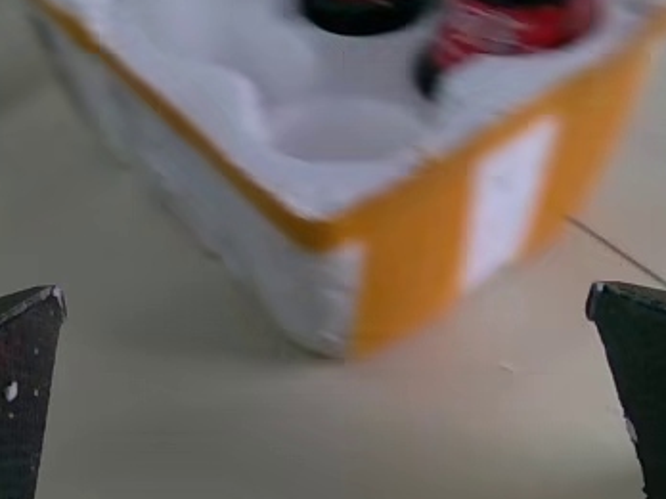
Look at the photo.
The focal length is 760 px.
> I'd like the distance from the camera to point [642, 50]. I need it in centimeters.
28.0 centimetres or so.
> Find the depth of point [282, 390]. I need it in centimeters.
Approximately 28.9 centimetres.
> Estimate depth: point [236, 150]. I need it in centimeters.
Roughly 23.6 centimetres.
> How far does the camera sit from point [188, 266]? I need it in centimeters.
I'd say 32.5 centimetres.
> If I'm looking through this camera, how far away is point [257, 171]? I need it in centimeters.
Its depth is about 23.0 centimetres.
